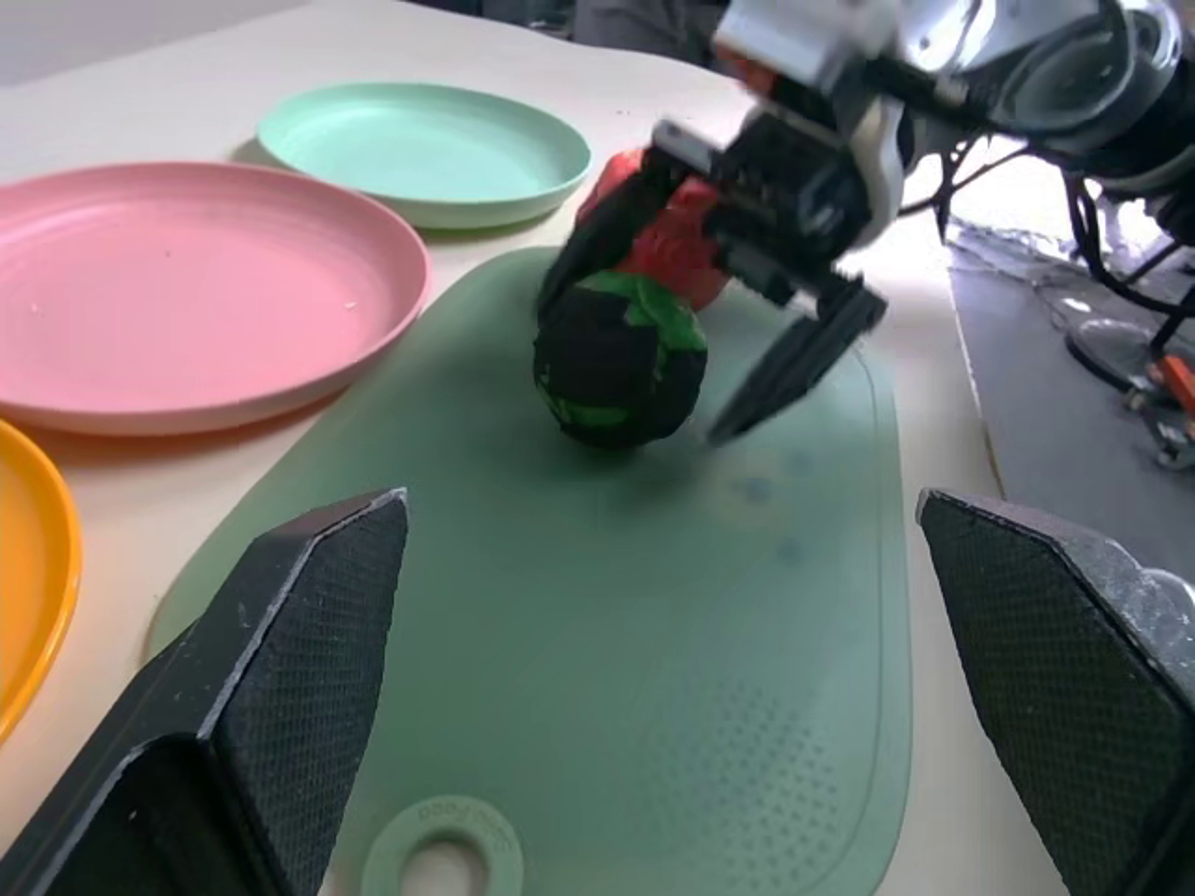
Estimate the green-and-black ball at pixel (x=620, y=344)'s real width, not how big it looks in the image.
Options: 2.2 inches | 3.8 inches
2.2 inches
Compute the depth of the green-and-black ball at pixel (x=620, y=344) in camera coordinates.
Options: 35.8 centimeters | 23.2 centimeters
23.2 centimeters
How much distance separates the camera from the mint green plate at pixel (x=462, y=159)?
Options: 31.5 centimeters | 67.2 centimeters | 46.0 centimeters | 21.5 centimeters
46.0 centimeters
